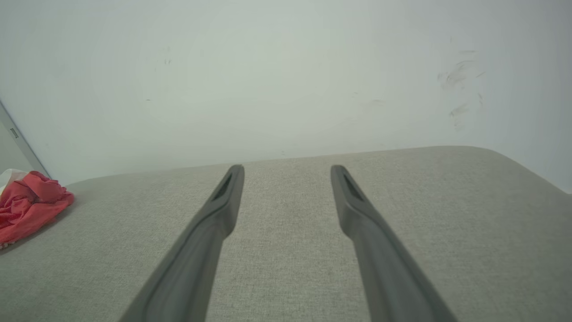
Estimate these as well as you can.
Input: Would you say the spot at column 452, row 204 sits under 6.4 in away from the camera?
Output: nope
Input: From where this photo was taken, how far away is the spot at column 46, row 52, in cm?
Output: 62.0 cm
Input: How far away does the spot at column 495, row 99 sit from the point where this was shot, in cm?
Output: 53.7 cm
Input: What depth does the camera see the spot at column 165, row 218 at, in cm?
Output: 35.1 cm
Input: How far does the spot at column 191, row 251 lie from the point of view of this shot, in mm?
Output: 67 mm
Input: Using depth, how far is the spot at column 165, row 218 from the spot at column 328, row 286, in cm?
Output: 27.4 cm
